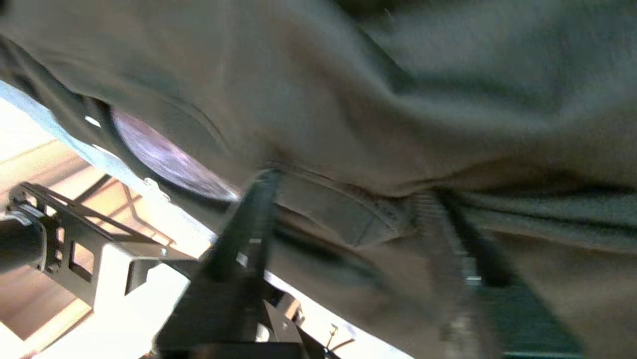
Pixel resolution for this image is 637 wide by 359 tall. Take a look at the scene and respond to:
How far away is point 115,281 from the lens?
47.0 cm

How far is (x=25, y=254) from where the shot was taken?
1.568ft

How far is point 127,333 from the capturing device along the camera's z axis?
36.6cm

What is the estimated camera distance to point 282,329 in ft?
1.387

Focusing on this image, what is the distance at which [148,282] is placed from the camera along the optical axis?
435 mm

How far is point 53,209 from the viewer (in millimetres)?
495

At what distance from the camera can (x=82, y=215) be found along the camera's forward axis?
0.487 m

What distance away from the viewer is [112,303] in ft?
1.568
